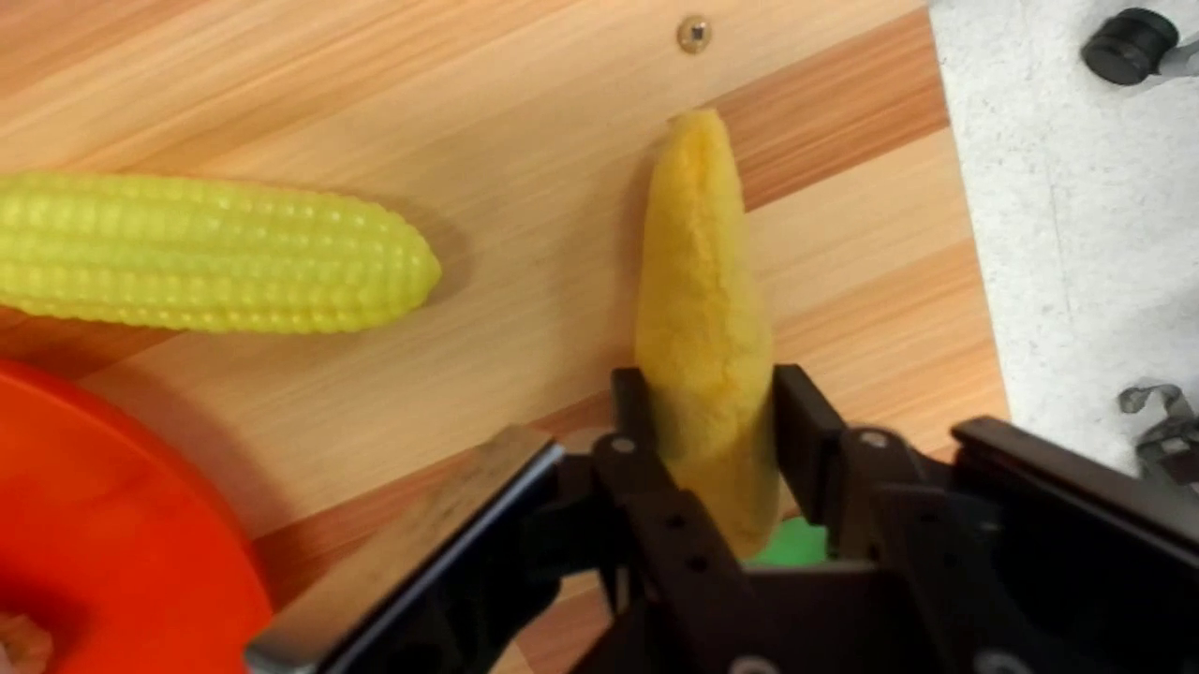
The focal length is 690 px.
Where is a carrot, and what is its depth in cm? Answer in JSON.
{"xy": [700, 272], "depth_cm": 14.9}
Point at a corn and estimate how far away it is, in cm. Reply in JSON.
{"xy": [210, 253], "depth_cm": 13.4}
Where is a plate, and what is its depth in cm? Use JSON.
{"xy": [123, 524], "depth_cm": 18.1}
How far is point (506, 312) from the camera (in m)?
0.17
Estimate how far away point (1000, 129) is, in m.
0.69
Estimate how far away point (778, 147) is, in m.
0.17
